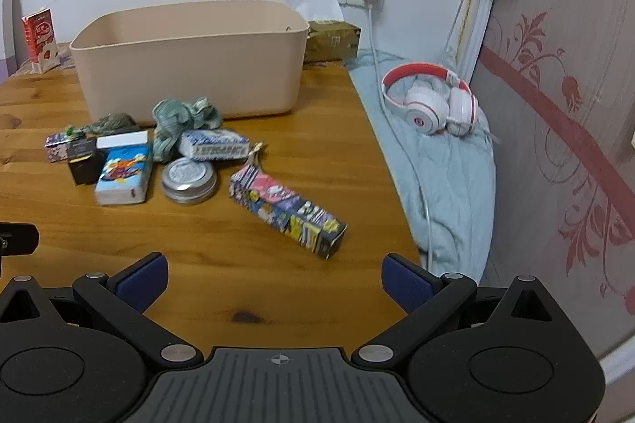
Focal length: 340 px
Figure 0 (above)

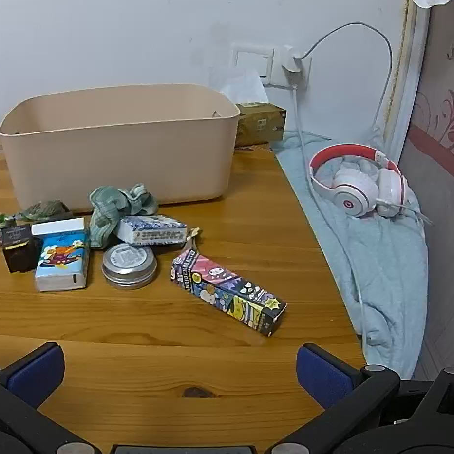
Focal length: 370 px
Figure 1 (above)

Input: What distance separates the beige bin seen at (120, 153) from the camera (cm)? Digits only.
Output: 38.2
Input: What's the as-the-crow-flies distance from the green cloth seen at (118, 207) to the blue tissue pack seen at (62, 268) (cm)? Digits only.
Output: 8.5
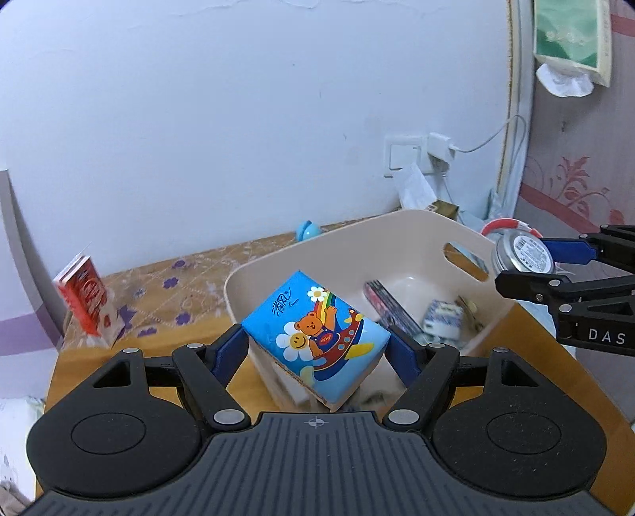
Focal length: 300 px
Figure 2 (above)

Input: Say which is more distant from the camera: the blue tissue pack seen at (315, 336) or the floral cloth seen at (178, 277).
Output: floral cloth
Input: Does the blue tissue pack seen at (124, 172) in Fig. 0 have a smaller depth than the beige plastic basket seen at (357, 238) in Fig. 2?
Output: yes
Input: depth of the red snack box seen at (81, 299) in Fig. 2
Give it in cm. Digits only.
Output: 29.1
